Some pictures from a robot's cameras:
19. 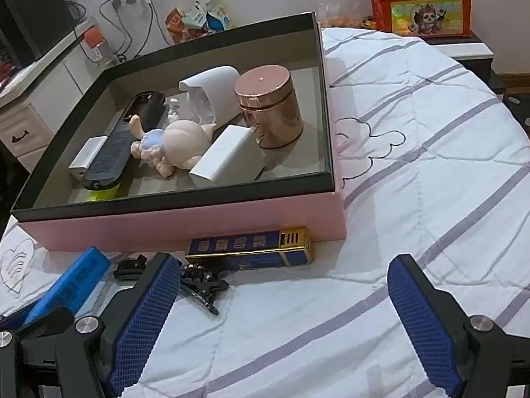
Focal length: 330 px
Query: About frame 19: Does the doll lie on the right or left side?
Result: left
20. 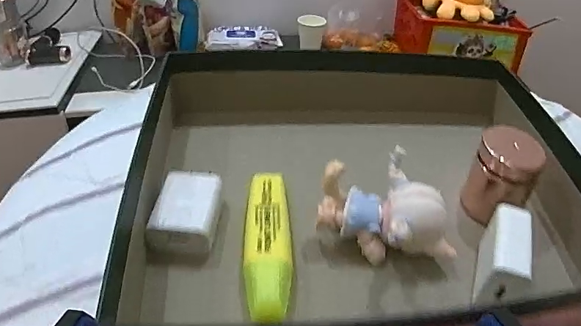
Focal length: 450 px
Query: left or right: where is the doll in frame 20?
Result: right
